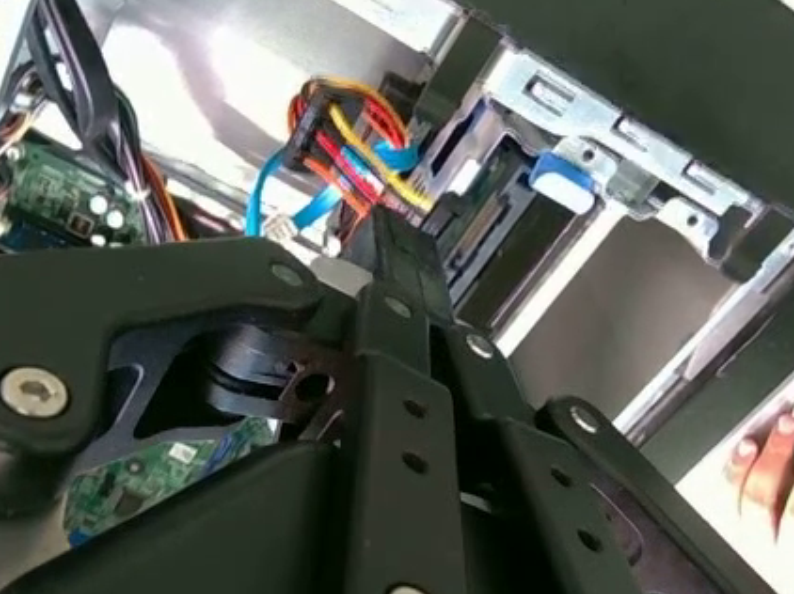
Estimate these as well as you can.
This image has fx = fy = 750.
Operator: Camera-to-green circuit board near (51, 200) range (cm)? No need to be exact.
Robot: approximately 35cm
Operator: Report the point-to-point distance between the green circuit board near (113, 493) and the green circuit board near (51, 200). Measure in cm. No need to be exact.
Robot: approximately 18cm
